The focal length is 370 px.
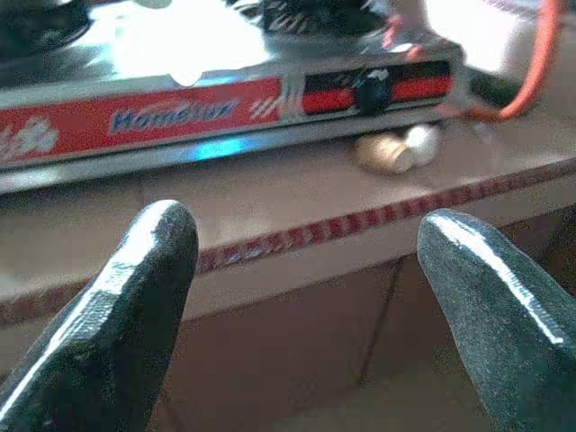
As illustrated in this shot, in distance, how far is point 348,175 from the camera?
381 millimetres

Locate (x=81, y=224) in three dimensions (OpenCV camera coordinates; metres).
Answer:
(-0.180, 0.009, 0.312)

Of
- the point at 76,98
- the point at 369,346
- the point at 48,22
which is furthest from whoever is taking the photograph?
the point at 369,346

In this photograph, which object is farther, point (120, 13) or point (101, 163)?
point (120, 13)

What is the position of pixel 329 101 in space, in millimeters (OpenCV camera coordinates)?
(39, -115, 372)

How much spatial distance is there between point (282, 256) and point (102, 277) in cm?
24.6

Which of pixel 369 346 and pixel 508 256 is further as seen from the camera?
pixel 369 346

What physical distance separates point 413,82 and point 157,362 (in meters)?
0.404

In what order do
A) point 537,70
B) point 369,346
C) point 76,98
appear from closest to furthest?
point 76,98 → point 537,70 → point 369,346

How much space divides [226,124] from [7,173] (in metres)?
0.182

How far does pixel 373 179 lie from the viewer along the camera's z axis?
37.9 cm

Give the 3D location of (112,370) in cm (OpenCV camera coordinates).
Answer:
(-2.8, 2.5, 5.7)

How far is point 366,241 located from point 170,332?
0.276 metres

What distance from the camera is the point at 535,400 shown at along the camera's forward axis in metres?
0.061

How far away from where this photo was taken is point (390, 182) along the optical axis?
375 mm

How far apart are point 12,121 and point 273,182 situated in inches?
8.68

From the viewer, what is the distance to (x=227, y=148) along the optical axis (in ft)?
1.146

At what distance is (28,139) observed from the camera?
291mm

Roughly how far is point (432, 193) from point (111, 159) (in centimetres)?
30.3

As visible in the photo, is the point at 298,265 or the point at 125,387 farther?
the point at 298,265

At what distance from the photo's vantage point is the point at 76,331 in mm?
56

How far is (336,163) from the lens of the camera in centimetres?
39.7

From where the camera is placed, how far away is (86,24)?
38.3 centimetres
